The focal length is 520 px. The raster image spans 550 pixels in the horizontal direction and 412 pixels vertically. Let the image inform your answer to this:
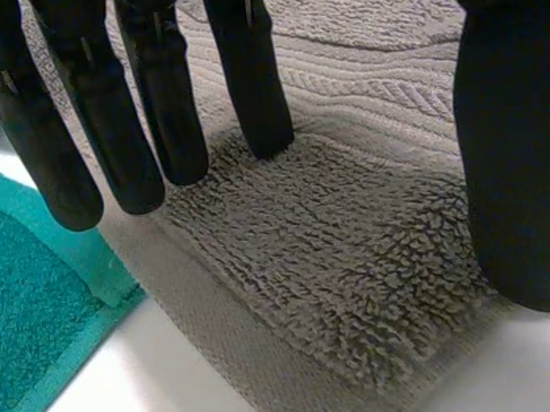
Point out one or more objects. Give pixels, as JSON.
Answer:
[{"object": "grey towel", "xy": [332, 283]}]

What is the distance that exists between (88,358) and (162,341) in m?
0.022

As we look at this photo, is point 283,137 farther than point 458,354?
Yes

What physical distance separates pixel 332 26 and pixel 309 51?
0.043 feet

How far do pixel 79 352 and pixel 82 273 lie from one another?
3.0 cm

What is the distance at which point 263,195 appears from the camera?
0.152 m

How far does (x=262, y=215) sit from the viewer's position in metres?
0.147

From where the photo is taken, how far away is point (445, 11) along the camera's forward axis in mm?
181

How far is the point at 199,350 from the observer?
0.125 meters

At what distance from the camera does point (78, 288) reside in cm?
15.6

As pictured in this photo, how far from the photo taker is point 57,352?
14.3cm

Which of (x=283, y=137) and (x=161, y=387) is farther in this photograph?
(x=283, y=137)

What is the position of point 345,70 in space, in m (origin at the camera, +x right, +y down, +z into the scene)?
(0.023, -0.045, 0.181)

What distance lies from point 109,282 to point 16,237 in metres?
0.062

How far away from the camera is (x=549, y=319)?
0.105 m

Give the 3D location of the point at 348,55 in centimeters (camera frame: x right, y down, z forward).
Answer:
(2.5, -5.1, 18.6)

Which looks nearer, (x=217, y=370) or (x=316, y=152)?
(x=217, y=370)

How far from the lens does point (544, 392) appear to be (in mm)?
96
